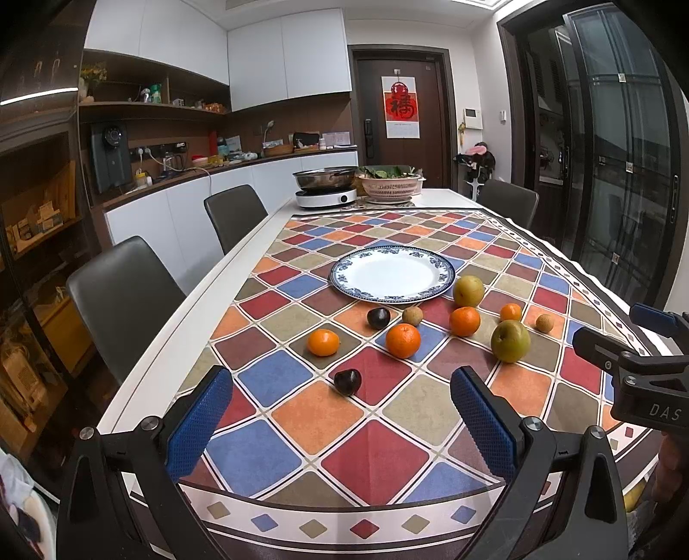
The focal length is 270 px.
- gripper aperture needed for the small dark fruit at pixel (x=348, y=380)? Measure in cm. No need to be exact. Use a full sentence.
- Side to side, the width of the small dark fruit at pixel (x=348, y=380) is about 3 cm.
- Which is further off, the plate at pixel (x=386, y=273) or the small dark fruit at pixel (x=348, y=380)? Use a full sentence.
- Between the plate at pixel (x=386, y=273) and the small dark fruit at pixel (x=348, y=380), the more distant from the lens is the plate.
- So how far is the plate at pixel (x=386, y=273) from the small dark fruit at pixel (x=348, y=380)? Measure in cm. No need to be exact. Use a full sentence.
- Going straight from the plate at pixel (x=386, y=273) to the small dark fruit at pixel (x=348, y=380) covers 26 cm.
